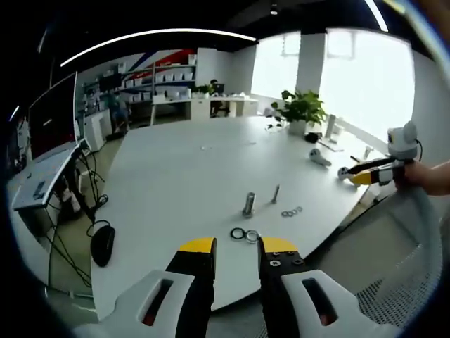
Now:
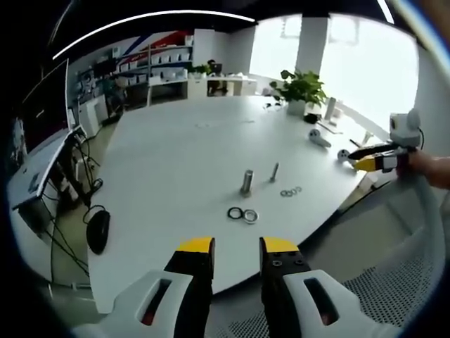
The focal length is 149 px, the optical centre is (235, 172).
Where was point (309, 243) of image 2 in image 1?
[309, 260]
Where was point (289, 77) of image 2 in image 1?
[289, 97]
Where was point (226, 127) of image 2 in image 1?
[229, 148]
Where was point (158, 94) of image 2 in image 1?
[162, 112]
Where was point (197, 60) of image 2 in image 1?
[200, 79]
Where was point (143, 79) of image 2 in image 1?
[147, 97]
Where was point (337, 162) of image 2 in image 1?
[338, 180]
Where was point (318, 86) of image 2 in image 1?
[318, 104]
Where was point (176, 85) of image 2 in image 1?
[180, 105]
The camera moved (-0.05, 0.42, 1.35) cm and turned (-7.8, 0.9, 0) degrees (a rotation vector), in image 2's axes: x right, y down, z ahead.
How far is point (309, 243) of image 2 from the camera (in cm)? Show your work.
In image 1: (309, 260)
Lens distortion: too large to triangulate
Depth by eye ≈ 26.9 cm
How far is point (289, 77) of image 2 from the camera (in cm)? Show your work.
In image 1: (289, 97)
Lens distortion: too large to triangulate
Depth by eye ≈ 81.9 cm
